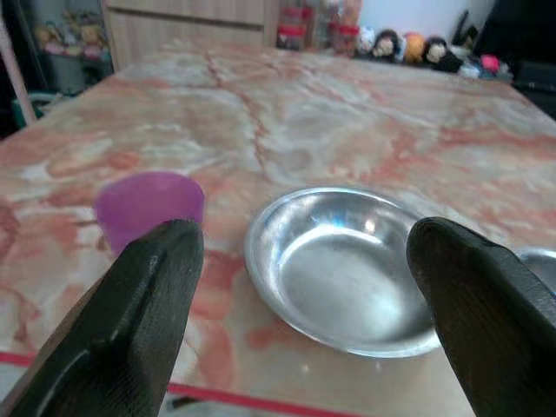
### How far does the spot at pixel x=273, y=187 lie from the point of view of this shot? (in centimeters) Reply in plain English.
Close to 40.9 centimeters.

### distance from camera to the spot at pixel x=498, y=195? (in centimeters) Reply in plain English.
Close to 44.6 centimeters.

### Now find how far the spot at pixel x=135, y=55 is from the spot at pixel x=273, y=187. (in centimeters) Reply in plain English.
108.5 centimeters or so.

